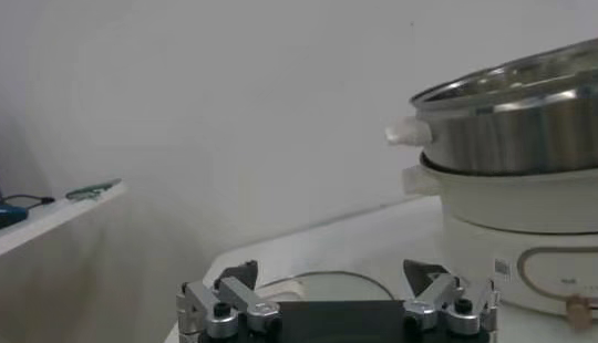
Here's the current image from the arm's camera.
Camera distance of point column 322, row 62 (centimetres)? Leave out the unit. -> 67.7
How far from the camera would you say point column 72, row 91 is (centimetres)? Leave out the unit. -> 71.2
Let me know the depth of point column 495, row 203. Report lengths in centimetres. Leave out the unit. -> 32.2
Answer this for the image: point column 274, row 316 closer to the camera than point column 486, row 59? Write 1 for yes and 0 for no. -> 1
